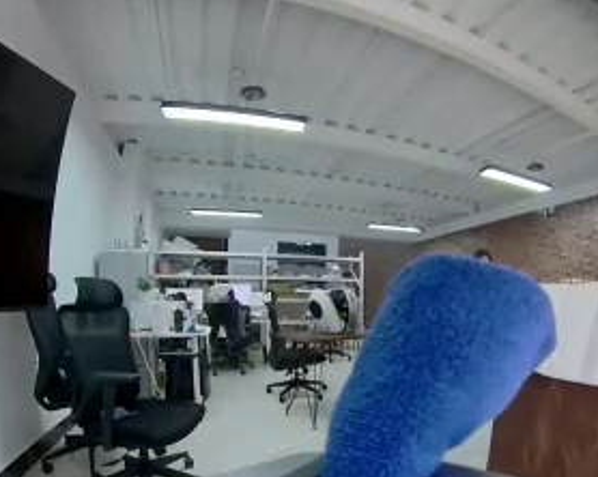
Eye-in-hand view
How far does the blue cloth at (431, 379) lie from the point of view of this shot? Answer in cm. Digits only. 7.2
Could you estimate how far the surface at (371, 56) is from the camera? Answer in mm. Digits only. 2349
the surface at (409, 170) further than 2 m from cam yes
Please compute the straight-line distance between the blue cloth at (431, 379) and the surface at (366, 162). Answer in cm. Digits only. 421.4
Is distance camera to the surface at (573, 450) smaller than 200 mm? no
